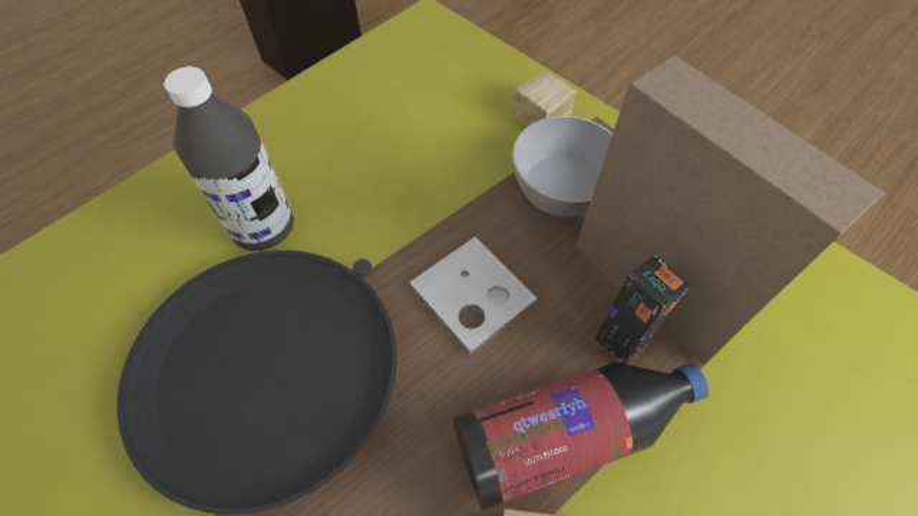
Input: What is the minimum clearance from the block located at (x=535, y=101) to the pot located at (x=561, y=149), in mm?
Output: 16
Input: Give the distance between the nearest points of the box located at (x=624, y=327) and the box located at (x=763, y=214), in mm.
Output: 27
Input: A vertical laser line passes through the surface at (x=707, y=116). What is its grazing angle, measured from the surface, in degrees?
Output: 90
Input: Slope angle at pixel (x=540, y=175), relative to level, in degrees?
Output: 0
